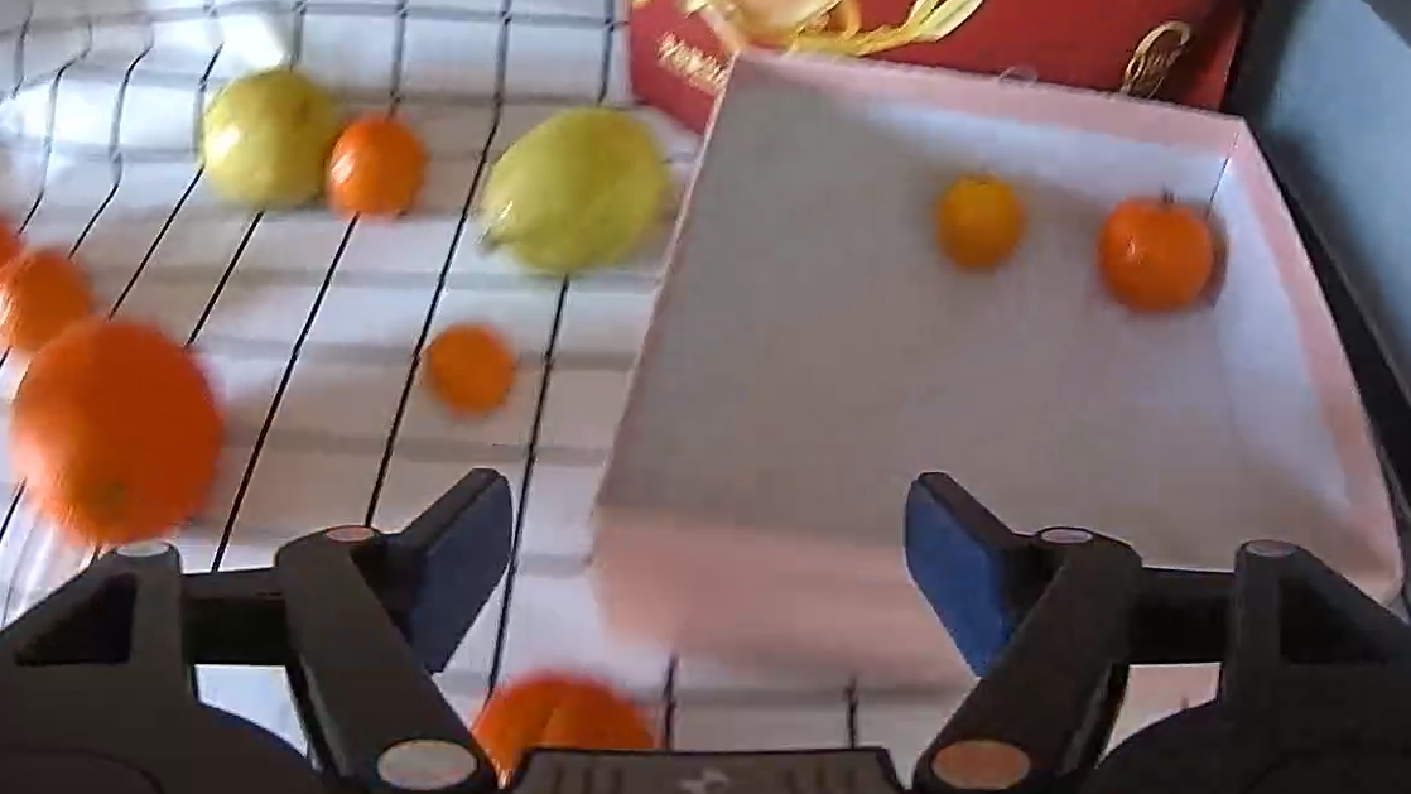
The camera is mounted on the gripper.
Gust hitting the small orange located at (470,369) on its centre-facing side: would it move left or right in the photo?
left
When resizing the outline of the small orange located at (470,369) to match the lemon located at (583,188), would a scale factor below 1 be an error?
yes
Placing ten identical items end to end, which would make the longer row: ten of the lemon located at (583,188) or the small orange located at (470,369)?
the lemon
